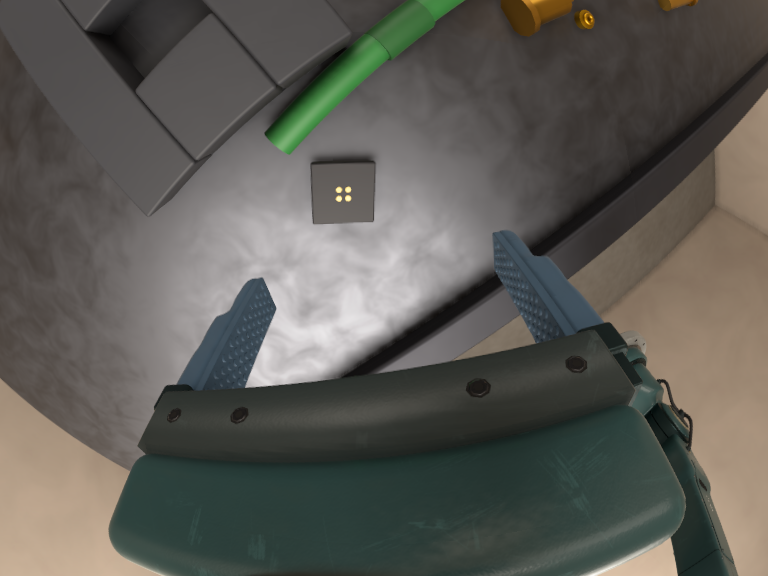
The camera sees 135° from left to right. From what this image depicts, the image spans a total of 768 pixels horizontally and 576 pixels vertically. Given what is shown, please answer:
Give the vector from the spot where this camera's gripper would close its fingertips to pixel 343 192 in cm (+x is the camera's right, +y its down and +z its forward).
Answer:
(-4.1, -9.6, 18.9)

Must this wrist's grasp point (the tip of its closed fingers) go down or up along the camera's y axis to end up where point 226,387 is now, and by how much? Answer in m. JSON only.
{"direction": "down", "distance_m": 0.043}

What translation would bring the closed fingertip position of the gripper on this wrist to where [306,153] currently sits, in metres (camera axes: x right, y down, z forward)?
(-0.080, -0.137, 0.171)

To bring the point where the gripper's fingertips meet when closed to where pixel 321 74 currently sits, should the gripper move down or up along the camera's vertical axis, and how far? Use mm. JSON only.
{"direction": "up", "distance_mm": 196}

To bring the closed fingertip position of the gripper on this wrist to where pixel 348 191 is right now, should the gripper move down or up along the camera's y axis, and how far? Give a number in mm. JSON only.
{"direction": "up", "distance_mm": 97}

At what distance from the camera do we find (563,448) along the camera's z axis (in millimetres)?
42

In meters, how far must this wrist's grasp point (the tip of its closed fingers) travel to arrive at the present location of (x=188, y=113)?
0.232

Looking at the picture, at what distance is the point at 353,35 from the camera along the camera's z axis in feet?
0.865

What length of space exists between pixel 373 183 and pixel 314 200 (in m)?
0.067

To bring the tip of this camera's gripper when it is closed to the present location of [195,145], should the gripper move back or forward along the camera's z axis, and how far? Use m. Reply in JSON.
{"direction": "forward", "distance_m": 0.085}

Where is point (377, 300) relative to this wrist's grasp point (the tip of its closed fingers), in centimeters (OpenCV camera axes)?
(-0.6, 2.4, 29.0)

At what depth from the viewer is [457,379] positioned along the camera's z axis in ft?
0.199

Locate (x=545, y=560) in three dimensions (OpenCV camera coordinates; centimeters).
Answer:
(2.1, 3.6, 2.8)

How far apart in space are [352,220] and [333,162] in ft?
0.229

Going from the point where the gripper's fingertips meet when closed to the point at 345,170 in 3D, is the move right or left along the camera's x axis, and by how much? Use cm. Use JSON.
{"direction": "left", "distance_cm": 3.8}

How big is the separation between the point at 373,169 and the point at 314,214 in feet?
0.267

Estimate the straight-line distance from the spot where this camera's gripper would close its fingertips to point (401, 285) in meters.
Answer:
0.286

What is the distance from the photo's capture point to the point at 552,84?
12.59 inches

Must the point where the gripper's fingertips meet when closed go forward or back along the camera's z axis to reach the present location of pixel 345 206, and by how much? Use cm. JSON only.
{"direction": "forward", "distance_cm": 19.8}

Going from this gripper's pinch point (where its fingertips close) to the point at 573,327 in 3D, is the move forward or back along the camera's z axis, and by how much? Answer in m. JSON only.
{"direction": "back", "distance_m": 0.072}
